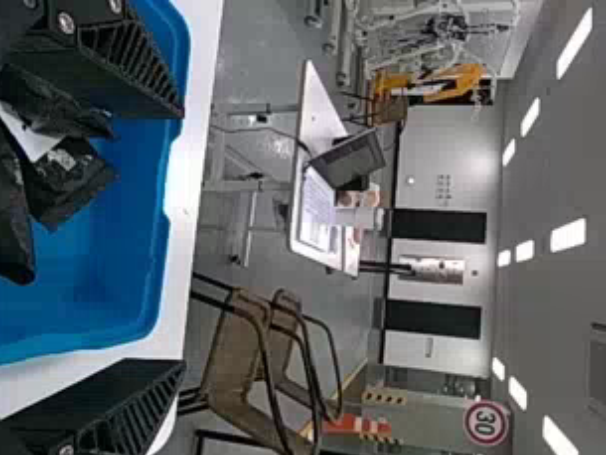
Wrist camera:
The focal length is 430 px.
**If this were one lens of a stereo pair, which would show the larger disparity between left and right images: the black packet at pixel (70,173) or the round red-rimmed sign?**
the black packet

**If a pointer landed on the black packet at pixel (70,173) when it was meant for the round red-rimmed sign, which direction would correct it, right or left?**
right

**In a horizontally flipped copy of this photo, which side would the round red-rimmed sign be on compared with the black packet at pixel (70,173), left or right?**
left

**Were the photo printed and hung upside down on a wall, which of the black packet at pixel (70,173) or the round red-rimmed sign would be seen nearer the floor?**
the black packet

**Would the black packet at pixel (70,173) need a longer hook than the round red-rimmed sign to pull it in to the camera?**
no

